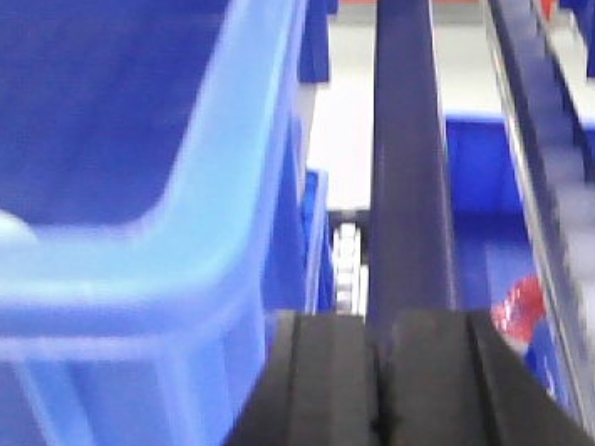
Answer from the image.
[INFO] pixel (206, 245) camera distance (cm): 15.3
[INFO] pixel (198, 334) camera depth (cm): 15.3
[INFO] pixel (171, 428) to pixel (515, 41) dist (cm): 46.0
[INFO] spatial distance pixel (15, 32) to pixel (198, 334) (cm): 51.9
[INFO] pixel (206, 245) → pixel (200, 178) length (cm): 2.2
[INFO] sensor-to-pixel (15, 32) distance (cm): 61.2
